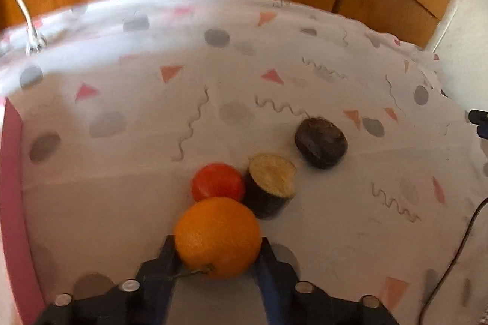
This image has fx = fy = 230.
Q1. In a pixel editor, which arrow, left or right, would you hold to drag a marker placed on the orange at (218, 234) over to the dark fruit at (321, 141)?
A1. Right

Q2. Which direction word would mislead someone about where the orange at (218, 234) is relative to the dark fruit at (321, 141), left or right?
A2. Right

